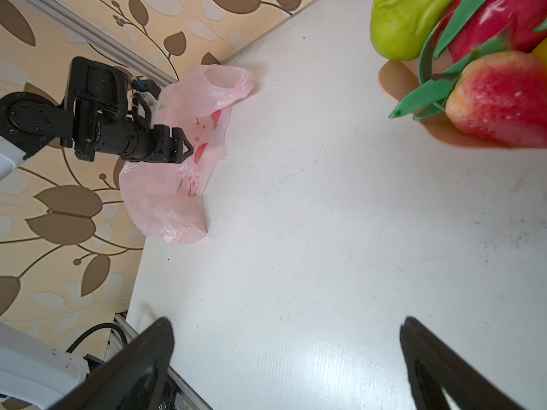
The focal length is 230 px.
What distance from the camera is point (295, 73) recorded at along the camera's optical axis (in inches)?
16.44

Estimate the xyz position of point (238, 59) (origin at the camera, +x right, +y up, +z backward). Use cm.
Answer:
(-8.6, 34.2, -57.7)

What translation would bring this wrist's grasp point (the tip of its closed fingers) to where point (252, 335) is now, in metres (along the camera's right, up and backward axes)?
(-0.036, -0.137, -0.261)

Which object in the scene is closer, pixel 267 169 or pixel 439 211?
pixel 439 211

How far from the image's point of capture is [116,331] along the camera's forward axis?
70.5 centimetres

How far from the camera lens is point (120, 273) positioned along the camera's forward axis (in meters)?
0.75

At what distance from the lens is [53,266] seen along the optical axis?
2.098ft

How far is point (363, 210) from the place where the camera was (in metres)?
0.28

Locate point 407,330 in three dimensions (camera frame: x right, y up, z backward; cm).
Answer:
(5.7, -5.0, -9.7)

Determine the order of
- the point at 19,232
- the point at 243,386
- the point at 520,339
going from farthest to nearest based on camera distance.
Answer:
the point at 19,232, the point at 243,386, the point at 520,339

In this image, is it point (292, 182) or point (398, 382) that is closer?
point (398, 382)

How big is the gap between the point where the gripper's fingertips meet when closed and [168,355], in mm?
48

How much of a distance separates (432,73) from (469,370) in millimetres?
227

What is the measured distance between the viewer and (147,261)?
0.67 m

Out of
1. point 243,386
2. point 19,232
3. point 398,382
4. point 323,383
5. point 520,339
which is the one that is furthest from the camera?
point 19,232

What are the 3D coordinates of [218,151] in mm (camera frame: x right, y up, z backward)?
(-125, 117, -536)

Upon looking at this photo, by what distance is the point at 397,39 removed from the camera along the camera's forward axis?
0.672ft

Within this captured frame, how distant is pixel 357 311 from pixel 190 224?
373 mm

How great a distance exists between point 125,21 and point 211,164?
1.457 feet

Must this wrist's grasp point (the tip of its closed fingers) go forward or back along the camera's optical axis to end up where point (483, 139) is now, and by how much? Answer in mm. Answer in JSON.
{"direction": "forward", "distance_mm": 72}

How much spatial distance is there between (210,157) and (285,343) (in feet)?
1.34

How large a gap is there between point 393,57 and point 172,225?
483mm

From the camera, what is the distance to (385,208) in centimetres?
26.5

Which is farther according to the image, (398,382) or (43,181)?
(43,181)

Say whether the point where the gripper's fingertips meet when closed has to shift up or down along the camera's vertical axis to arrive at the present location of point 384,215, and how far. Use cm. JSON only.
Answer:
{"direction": "up", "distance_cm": 3.8}

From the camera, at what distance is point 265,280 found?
36.4 centimetres

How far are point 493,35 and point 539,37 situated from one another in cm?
2.8
